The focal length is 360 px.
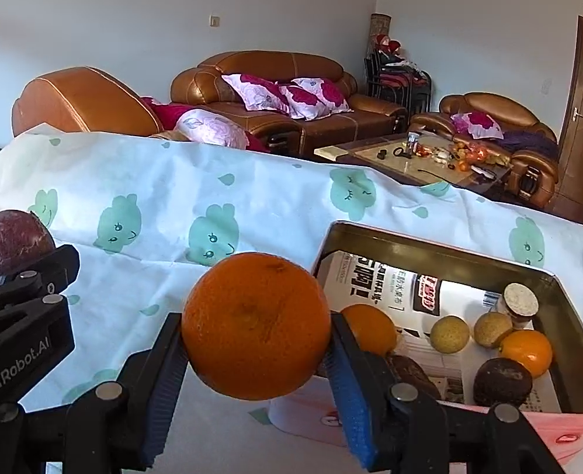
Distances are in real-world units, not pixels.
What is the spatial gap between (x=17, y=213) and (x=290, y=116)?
2459 mm

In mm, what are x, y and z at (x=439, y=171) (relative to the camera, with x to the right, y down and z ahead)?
(747, -321, 1680)

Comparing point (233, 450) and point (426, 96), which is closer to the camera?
point (233, 450)

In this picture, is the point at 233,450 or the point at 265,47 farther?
the point at 265,47

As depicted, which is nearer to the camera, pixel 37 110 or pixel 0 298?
pixel 0 298

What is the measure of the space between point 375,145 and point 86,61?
1.921 metres

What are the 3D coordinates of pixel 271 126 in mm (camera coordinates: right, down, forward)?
(-111, -667, 2101)

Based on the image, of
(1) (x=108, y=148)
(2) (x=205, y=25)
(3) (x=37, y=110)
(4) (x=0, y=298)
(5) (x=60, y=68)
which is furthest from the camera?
(2) (x=205, y=25)

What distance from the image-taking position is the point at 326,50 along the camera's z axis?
358.4cm

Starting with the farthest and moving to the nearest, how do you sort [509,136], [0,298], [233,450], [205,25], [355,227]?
[509,136] → [205,25] → [355,227] → [233,450] → [0,298]

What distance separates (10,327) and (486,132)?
3633 mm

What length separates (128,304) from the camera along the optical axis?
22.9 cm

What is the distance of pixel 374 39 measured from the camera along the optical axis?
153.52 inches

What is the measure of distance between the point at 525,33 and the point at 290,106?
10.112 feet

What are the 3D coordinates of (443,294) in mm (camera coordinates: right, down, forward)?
(124, 46, 271)

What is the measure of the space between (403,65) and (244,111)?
8.084ft

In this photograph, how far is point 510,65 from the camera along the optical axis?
10.582 feet

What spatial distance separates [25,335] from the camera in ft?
0.244

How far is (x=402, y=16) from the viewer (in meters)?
3.818

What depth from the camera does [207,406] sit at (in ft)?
0.566

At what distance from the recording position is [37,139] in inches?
12.62

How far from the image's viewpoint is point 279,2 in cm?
287.3

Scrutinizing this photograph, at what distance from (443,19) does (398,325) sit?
4597mm
